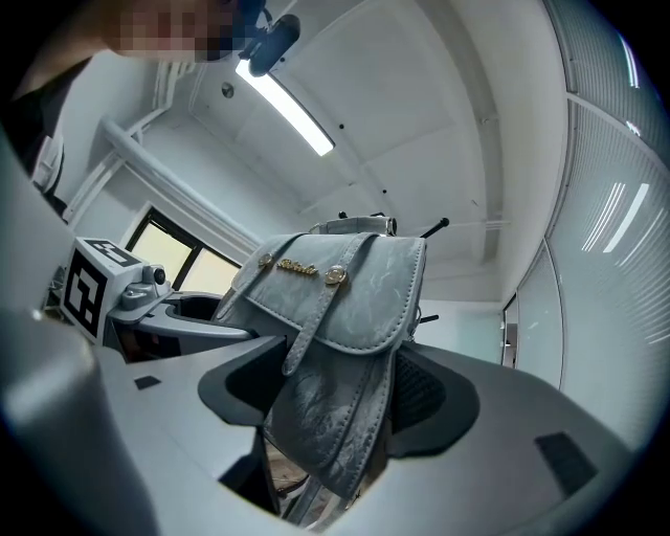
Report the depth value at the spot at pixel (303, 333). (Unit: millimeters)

83 mm

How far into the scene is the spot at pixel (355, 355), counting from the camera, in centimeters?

7.4 cm

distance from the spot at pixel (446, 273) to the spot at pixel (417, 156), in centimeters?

240.0 cm

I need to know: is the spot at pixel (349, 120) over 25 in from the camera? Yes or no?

Yes

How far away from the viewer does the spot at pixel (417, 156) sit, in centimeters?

156.8 cm

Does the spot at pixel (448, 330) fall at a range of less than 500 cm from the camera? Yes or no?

Yes

